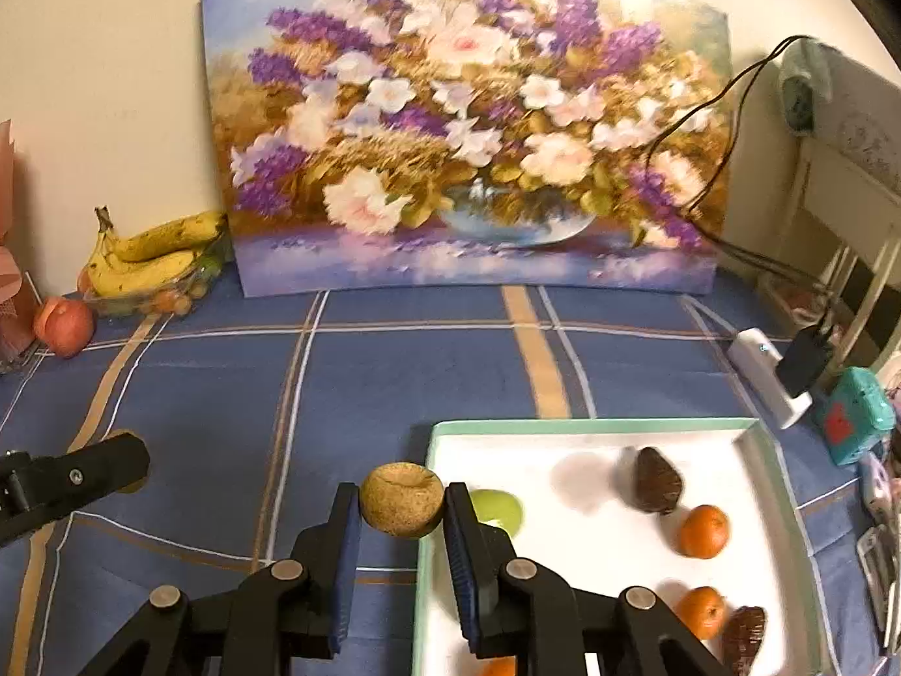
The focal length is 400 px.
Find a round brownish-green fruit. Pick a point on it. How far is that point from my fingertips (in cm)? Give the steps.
Where the fingertips would meet: pixel (401, 502), depth ≈ 12.9 cm
Round brownish-green fruit: pixel (400, 495), depth ≈ 11.2 cm
Ahead = object depth - fingertip depth = 11.2 - 12.9 = -1.7 cm
Right of the fingertips ≈ 0.0 cm
Down from the fingertips ≈ -0.7 cm
Total distance = √(ahead² + right² + down²) = √((-1.7)² + 0.0² + (-0.7)²) = 1.8 cm
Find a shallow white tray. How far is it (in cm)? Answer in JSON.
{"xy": [567, 472], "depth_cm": 26.4}
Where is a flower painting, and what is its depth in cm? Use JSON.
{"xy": [423, 113], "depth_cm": 31.4}
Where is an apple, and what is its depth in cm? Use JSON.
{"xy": [64, 324], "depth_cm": 37.4}
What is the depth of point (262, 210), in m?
0.375
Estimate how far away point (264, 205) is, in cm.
37.2
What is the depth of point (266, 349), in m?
0.368
